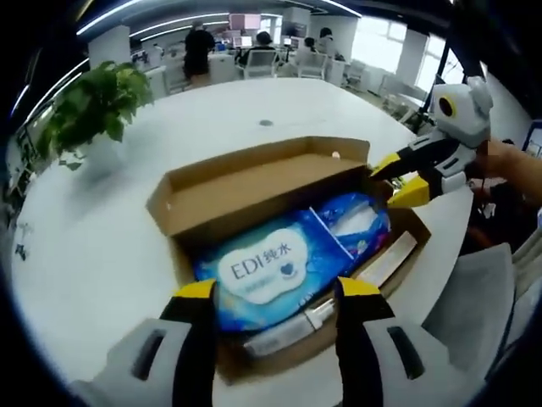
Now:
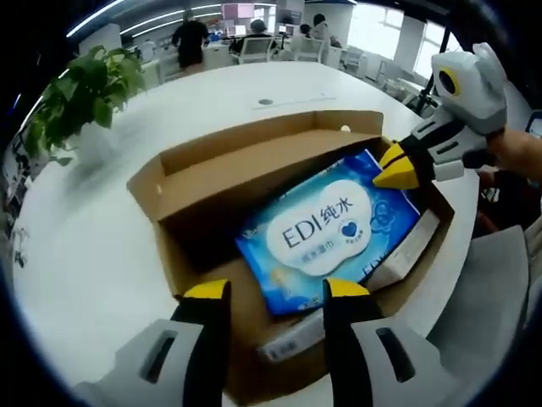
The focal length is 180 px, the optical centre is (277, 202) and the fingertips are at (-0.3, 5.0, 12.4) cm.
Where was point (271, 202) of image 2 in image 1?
[262, 226]
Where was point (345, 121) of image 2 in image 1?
[335, 148]
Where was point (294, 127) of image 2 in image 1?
[290, 152]
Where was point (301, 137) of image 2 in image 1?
[294, 163]
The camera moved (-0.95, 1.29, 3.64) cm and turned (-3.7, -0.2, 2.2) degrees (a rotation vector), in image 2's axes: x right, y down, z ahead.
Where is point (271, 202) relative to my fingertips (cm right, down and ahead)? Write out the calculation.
Match in image 1: (262, 226)
Lens distortion: too large to triangulate
Depth ≈ 17.9 cm
Right of the camera = (x - centre x) * depth / focal length = (271 - 277) * 17.9 / 180 = -0.6 cm
Down from the camera = (y - centre y) * depth / focal length = (202 - 202) * 17.9 / 180 = 0.0 cm
Offset = (right, down, depth) - fingertips = (-0.6, 0.0, 17.9) - (-0.3, 5.0, 12.4) = (-0.3, -5.0, 5.5) cm
Would the fingertips close on that exact spot? no
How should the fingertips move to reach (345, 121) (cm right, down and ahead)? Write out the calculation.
Match in image 1: (335, 148)
Lens distortion: too large to triangulate
Depth ≈ 27.3 cm
Right of the camera ≈ 11.7 cm
Down from the camera ≈ -13.9 cm
Offset = (right, down, depth) - fingertips = (11.7, -13.9, 27.3) - (-0.3, 5.0, 12.4) = (12.0, -18.9, 14.9) cm
Would the fingertips close on that exact spot? no
